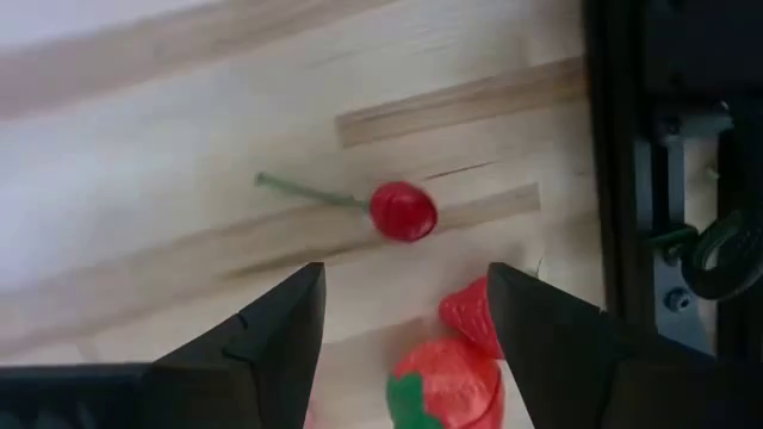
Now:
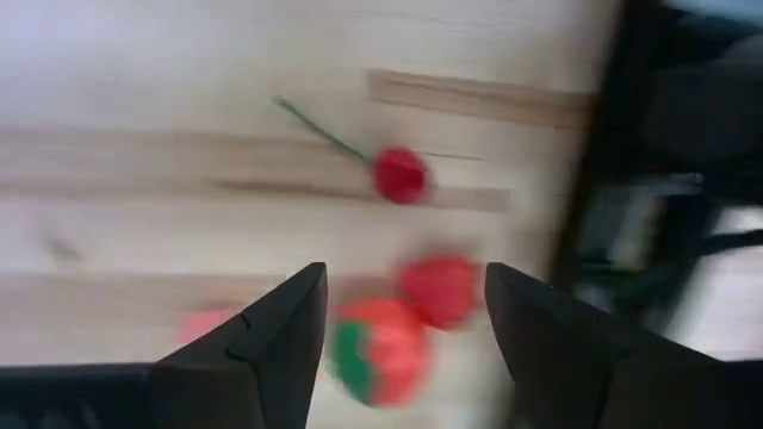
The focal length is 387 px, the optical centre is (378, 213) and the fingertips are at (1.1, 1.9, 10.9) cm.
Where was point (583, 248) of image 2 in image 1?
[640, 221]
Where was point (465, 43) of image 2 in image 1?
[429, 53]
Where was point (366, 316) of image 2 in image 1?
[419, 366]
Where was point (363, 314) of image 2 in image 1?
[415, 364]
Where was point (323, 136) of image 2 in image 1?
[312, 197]
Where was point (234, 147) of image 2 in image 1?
[232, 236]
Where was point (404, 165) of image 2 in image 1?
[398, 199]
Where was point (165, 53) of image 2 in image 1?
[143, 171]
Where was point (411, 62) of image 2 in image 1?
[376, 94]
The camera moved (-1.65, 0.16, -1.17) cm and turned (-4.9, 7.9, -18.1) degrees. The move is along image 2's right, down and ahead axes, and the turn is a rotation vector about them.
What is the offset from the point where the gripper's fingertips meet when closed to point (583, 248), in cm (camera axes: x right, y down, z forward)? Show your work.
In image 1: (640, 221)
Lens distortion: small
Corrected for the turn = (640, 221) rotated by (4.9, -7.9, 18.1) degrees = (559, 256)
Disparity in x = 559 − 583 = -24 px
Pixels from centre = 559 − 378 = 181 px
Depth = (focal length × move right − pixels from centre × move ahead) ÷ disparity = (387 × (-1.65) − 181 × (-1.17)) ÷ (-24) = (-638.55 − (-211.77)) ÷ (-24) = -426.78 ÷ (-24) = 17.8 cm
Right of the camera = (x − centre x) × depth ÷ focal length = (583 − 378) × 17.8 ÷ 387 = 9.4 cm
Down from the camera = (y − centre y) × depth ÷ focal length = (248 − 213) × 17.8 ÷ 387 = 1.6 cm
Offset = (right, down, depth) − fingertips = (9.4, 1.6, 17.8) − (1.1, 1.9, 10.9) = (8.3, -0.3, 6.9) cm
Between the fingers? no
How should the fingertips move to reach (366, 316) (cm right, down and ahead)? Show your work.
In image 1: (419, 366)
Lens distortion: small
Corrected for the turn = (419, 366) rotated by (4.9, -7.9, 18.1) degrees = (323, 326)
Disparity in x = 323 − 366 = -43 px
Pixels from centre = 323 − 378 = -55 px
Depth = (focal length × move right − pixels from centre × move ahead) ÷ disparity = (387 × (-1.65) − (-55) × (-1.17)) ÷ (-43) = (-638.55 − 64.35) ÷ (-43) = -702.9 ÷ (-43) = 16.3 cm
Right of the camera = (x − centre x) × depth ÷ focal length = (366 − 378) × 16.3 ÷ 387 = -0.5 cm
Down from the camera = (y − centre y) × depth ÷ focal length = (316 − 213) × 16.3 ÷ 387 = 4.3 cm
Offset = (right, down, depth) − fingertips = (-0.5, 4.3, 16.3) − (1.1, 1.9, 10.9) = (-1.6, 2.4, 5.4) cm
Between the fingers? no
